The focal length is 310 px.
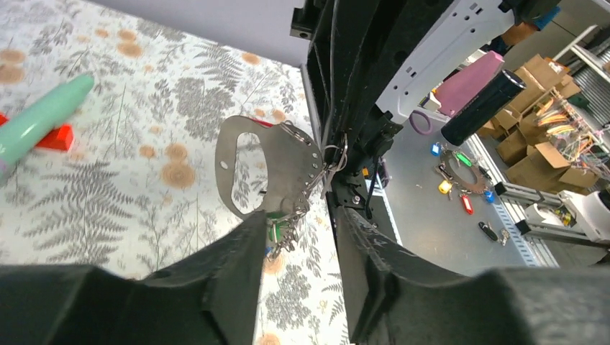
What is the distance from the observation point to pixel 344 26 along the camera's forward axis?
0.157 metres

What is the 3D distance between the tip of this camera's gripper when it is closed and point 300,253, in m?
0.304

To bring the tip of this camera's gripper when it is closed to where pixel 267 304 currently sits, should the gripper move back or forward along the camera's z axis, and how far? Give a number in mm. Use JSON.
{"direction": "forward", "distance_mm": 227}

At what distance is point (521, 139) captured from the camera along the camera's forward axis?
289.6 centimetres

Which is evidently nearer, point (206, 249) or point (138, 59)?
point (206, 249)

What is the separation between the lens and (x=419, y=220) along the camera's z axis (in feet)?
1.936

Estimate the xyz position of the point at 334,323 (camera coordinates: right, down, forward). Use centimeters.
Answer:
(3.6, 19.0, 39.8)

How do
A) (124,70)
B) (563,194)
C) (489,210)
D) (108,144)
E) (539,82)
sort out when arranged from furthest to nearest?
(539,82) → (563,194) → (489,210) → (124,70) → (108,144)

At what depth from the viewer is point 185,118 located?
0.500m

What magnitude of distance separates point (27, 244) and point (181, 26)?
52.4cm

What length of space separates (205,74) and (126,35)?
153mm

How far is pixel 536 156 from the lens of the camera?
255.7 cm

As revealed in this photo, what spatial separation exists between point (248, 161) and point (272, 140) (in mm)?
315

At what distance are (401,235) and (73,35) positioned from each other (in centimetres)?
64.9

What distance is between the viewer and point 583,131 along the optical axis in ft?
8.676

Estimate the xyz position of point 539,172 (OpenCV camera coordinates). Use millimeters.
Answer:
(1929, -30, 2537)

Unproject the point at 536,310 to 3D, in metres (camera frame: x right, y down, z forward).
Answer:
(0.023, 0.013, 0.030)

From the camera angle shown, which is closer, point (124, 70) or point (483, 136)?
point (124, 70)

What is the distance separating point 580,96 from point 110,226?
14.908 feet

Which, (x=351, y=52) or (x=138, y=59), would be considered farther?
(x=138, y=59)

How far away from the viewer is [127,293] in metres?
0.041

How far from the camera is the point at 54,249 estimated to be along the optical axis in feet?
1.043

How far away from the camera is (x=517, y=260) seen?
0.649m

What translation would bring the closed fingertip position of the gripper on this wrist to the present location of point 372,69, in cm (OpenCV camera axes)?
(3.9, -7.8, 2.3)

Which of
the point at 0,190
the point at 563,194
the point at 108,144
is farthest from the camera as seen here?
the point at 563,194

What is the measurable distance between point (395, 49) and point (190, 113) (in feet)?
1.394

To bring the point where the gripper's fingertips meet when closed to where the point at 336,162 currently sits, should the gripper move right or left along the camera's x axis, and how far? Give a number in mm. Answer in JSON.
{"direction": "right", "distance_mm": 22}
